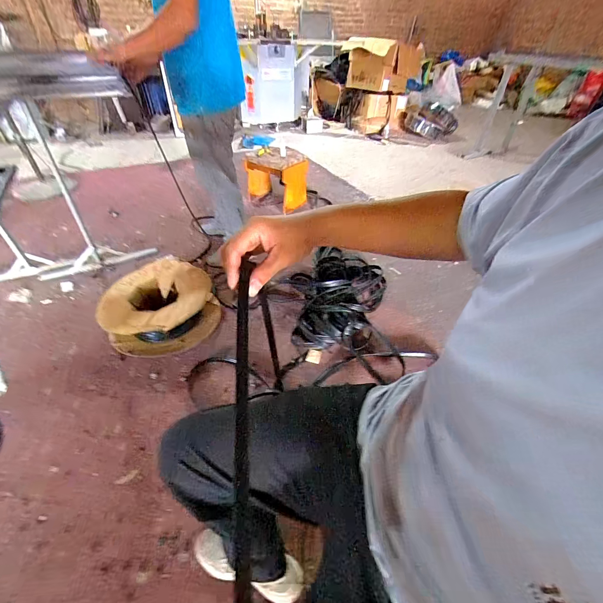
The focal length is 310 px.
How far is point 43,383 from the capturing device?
125.6 centimetres

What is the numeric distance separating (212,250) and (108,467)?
4.532 feet

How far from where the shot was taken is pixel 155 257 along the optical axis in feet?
6.247

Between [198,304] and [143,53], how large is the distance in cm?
129.3

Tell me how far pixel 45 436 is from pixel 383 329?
136.9cm

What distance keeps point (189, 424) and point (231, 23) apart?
4.552 feet

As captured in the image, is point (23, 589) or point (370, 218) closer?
point (370, 218)

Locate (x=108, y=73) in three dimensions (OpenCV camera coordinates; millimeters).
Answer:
(-620, -733, 1005)

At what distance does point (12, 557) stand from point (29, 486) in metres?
0.176

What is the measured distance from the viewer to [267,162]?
220.3cm

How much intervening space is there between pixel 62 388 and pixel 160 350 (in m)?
0.371

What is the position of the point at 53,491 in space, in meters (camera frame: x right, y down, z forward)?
(-0.752, 0.574, 0.946)

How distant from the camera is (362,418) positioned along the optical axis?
0.490 metres

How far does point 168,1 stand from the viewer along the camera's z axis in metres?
1.123

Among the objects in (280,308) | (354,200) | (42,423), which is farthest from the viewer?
(354,200)

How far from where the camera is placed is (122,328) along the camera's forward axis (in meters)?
1.226

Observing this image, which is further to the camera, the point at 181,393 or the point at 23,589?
the point at 181,393

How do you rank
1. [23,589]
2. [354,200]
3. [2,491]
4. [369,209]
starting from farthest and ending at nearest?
[354,200] > [2,491] > [23,589] > [369,209]

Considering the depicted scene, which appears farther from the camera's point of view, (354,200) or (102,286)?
(354,200)

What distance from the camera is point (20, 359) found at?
4.340 feet

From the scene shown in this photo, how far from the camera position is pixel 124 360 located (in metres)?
1.286

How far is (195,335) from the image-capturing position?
1471 mm

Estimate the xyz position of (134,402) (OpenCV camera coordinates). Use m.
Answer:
(-0.620, 0.375, 1.157)
